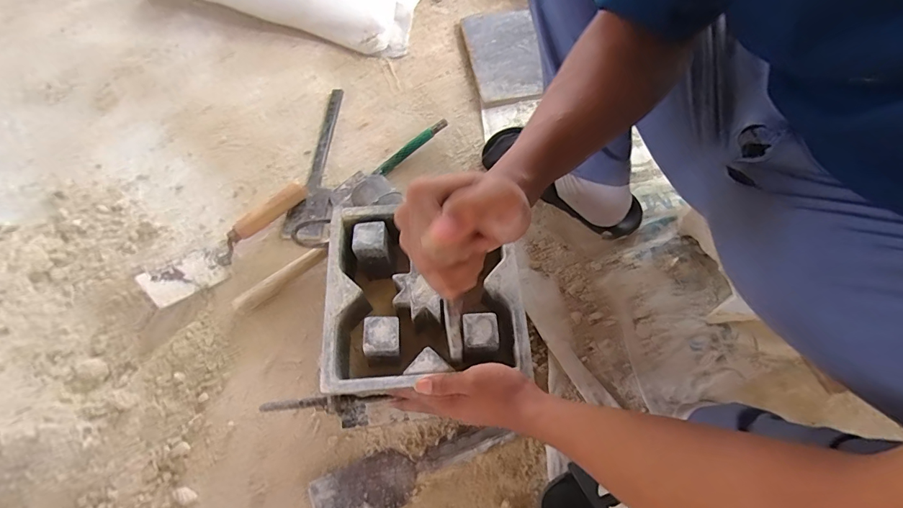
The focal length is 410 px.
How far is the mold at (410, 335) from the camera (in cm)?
51.5
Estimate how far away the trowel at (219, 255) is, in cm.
63.6
